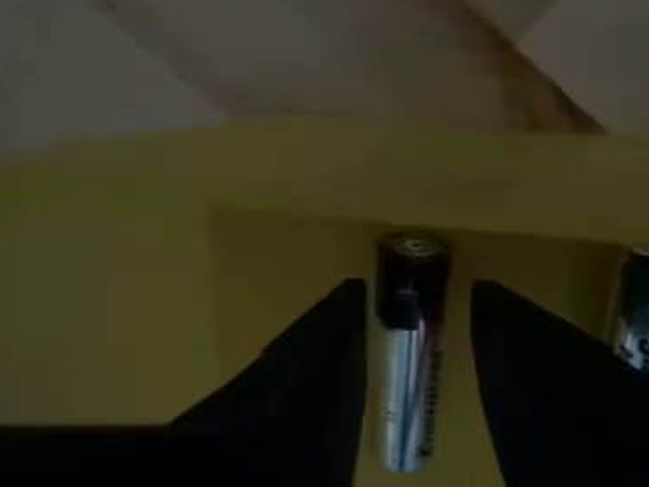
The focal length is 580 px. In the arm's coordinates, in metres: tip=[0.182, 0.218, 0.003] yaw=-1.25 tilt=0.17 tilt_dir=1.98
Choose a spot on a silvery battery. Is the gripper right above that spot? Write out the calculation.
Silvery battery: pixel (408, 347)
Where the gripper would land: (423, 298)
Offset right in the picture ~ -0.002 m
Offset up in the picture ~ -0.007 m
Picture right, in the arm's axes = (cos(yaw), sin(yaw)) = (cos(-1.25), sin(-1.25)) = (0.315, -0.949)
Picture up, in the arm's axes = (-sin(yaw), cos(yaw)) = (0.949, 0.315)
Move = offset right * picture right + offset up * picture up = -0.002 * (0.315, -0.949) + (-0.007) * (0.949, 0.315) = (-0.007, 0.000) m
Target = tip + move = (0.182, 0.218) + (-0.007, 0.000) = (0.175, 0.218) m
Length of the move = sqrt((-0.007)**2 + 0.000**2) = 0.007 m
Lined up (within 0.02 m)? 0.007 < 0.02, so yes
